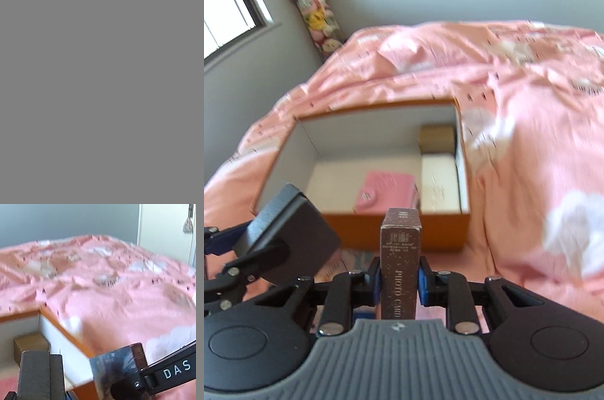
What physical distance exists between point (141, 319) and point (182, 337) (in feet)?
0.357

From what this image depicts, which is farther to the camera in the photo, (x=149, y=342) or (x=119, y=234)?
(x=119, y=234)

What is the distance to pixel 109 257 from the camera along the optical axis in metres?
1.216

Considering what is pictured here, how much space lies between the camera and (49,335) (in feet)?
1.437

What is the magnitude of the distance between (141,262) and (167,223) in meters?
1.480

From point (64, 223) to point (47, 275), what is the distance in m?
1.538

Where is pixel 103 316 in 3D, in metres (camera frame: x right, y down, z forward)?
(0.011, 0.032, 0.516)

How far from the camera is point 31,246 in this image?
1.270 metres

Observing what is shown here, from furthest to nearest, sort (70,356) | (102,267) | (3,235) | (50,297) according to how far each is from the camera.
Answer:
(3,235) > (102,267) > (50,297) > (70,356)

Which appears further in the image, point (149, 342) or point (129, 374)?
point (149, 342)

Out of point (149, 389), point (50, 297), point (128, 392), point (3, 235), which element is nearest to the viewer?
point (149, 389)

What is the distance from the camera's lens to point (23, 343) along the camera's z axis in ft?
1.387

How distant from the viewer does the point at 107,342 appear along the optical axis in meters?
0.463

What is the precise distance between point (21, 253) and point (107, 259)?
44.9 centimetres

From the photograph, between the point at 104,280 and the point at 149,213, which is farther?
the point at 149,213

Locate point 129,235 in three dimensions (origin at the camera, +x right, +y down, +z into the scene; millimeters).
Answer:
(411, -822, 2704)

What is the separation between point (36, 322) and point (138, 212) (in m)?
2.561

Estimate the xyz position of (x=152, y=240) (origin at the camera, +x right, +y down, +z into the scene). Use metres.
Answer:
(0.672, -0.740, 2.592)

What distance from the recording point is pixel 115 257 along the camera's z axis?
1.189m

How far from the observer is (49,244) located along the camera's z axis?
1.309 meters

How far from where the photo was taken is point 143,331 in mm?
458

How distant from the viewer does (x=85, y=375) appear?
36.7cm

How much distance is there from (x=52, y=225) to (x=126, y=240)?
0.981 metres
